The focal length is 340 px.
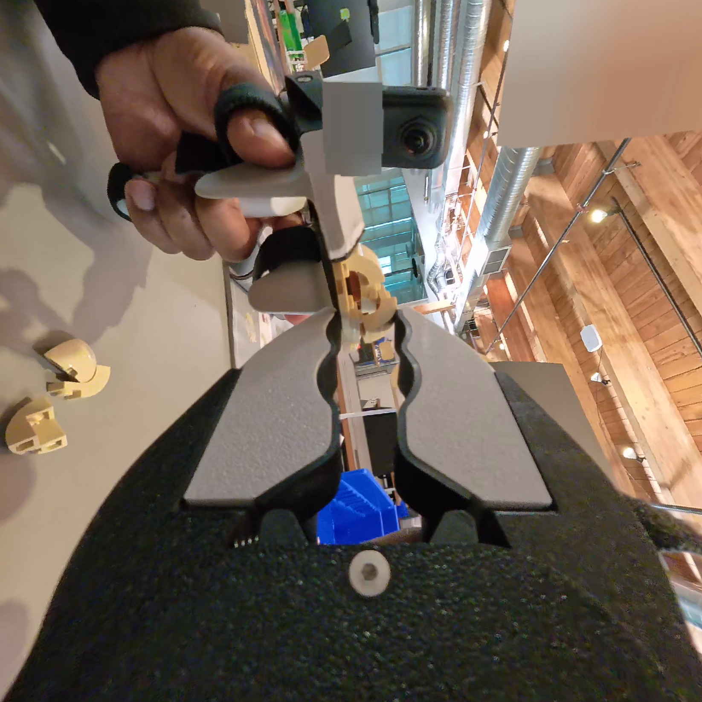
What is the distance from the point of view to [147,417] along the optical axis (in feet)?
0.688

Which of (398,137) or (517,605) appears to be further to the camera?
(398,137)

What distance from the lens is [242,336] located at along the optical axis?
36.0cm

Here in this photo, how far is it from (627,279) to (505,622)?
424.2 cm

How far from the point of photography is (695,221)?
2211 millimetres

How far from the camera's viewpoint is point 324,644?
0.147 ft

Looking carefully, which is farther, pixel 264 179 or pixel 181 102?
pixel 181 102

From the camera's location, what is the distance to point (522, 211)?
4742 mm

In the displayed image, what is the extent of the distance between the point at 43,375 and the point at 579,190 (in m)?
4.654

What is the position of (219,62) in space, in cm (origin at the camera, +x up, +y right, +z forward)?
(13.1, -5.9, 15.2)

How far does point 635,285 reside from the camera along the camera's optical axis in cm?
313.2

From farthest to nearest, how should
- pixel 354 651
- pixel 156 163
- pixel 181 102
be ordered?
pixel 156 163
pixel 181 102
pixel 354 651

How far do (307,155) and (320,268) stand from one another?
67 millimetres

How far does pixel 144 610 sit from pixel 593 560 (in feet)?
0.219

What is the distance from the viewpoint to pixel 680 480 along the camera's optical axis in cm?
282.7

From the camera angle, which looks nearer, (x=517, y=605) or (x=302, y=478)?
(x=517, y=605)

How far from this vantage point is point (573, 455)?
0.071 m

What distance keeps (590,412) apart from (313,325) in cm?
513.0

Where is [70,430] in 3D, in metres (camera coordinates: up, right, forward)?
(-0.034, -0.124, 0.161)

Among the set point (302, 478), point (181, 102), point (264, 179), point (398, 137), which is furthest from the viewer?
point (398, 137)

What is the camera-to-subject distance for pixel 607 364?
10.659 feet

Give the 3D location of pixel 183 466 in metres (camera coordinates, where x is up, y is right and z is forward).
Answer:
(-0.022, -0.033, 0.071)

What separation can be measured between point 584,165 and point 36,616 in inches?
181.88
